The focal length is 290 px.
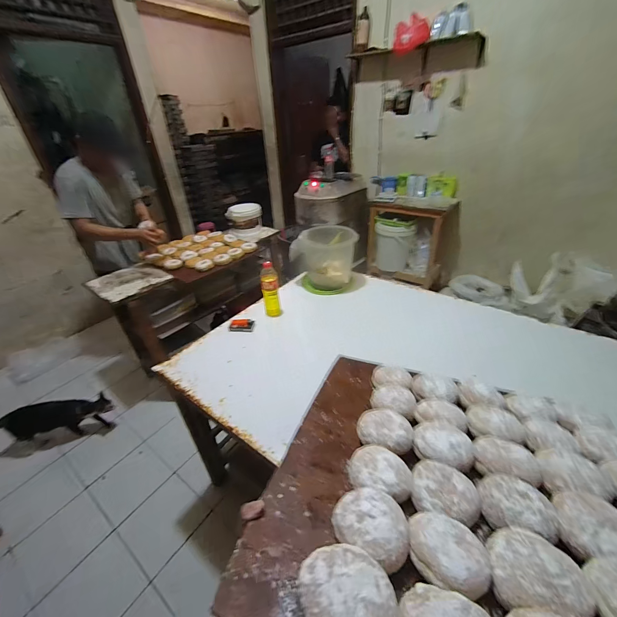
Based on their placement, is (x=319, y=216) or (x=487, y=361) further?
(x=319, y=216)

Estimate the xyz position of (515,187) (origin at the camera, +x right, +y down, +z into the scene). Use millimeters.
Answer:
(1341, -785, 1860)

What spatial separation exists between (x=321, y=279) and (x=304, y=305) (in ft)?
0.488

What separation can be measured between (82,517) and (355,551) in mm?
1563

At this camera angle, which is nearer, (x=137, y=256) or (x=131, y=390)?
(x=137, y=256)

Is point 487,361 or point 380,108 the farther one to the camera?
point 380,108

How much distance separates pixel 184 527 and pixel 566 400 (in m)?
1.679

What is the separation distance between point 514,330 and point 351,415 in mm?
913

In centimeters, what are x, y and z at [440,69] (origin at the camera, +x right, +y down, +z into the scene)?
(82.0, -148.2, 178.8)

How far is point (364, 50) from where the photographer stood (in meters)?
2.045

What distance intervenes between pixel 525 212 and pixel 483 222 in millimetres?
258

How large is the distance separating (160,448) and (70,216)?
1259 mm

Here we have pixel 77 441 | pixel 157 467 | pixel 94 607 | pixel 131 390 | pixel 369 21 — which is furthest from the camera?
pixel 131 390

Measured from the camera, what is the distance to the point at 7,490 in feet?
4.559

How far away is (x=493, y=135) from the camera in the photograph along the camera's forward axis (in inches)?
70.83

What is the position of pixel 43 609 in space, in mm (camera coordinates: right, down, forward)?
(-959, 1086, 1040)

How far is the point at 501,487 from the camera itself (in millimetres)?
400

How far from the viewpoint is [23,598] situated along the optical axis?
3.437 feet

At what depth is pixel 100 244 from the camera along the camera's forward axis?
5.509 feet

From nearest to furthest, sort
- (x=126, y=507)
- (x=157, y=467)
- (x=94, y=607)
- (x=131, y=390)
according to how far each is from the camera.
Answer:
1. (x=94, y=607)
2. (x=126, y=507)
3. (x=157, y=467)
4. (x=131, y=390)

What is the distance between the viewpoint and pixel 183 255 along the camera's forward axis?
67.64 inches

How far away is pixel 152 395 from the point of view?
1858 mm

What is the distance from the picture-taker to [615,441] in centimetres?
49.2
